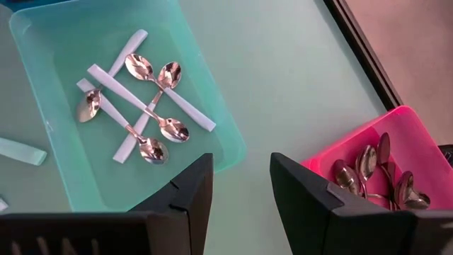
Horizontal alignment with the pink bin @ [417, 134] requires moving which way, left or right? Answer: right
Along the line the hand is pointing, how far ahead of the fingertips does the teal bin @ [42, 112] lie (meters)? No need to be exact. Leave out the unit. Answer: 0.19
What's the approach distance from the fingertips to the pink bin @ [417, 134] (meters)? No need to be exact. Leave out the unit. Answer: 0.22
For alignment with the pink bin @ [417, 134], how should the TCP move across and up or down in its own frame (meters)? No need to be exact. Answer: right by 0.27, down by 0.07
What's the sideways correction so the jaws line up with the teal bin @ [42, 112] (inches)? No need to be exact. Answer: left by 10
